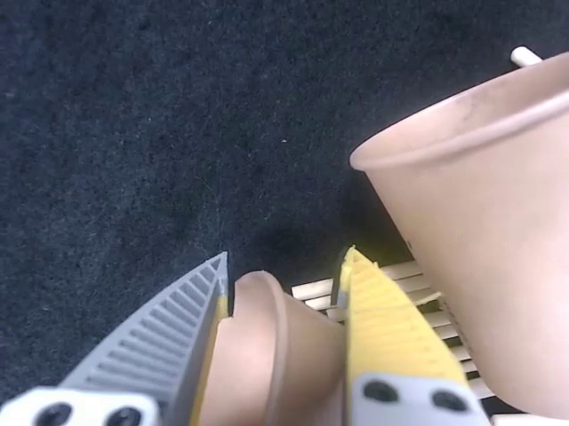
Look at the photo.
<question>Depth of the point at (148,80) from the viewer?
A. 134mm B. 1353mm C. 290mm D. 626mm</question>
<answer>A</answer>
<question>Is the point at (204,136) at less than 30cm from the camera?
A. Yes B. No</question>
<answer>A</answer>
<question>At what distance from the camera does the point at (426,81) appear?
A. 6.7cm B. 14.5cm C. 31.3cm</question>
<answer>B</answer>
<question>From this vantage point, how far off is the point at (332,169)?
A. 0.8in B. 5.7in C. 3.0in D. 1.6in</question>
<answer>B</answer>
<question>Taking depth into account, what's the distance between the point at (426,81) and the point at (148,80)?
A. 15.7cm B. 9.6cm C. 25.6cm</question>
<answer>B</answer>
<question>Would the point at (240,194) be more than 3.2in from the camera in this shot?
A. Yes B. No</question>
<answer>A</answer>
